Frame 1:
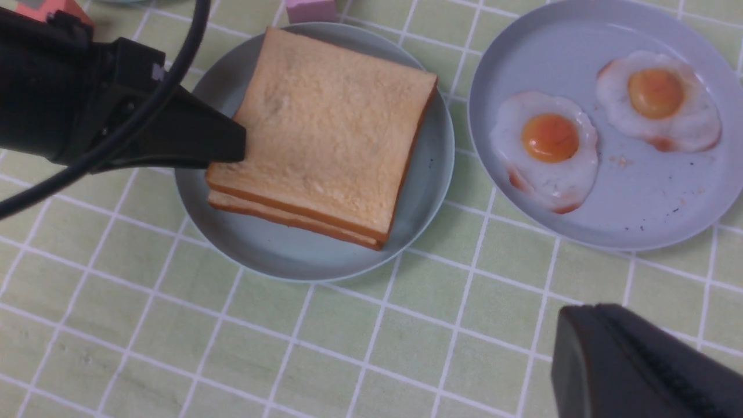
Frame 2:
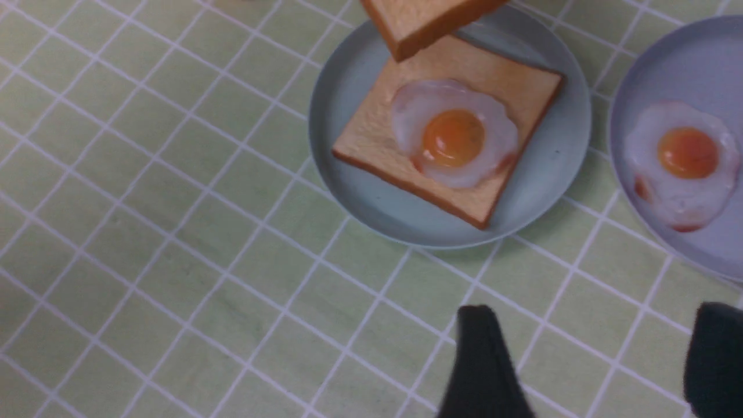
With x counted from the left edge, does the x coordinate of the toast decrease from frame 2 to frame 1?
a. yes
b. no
a
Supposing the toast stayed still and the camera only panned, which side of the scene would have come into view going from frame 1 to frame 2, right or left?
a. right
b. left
b
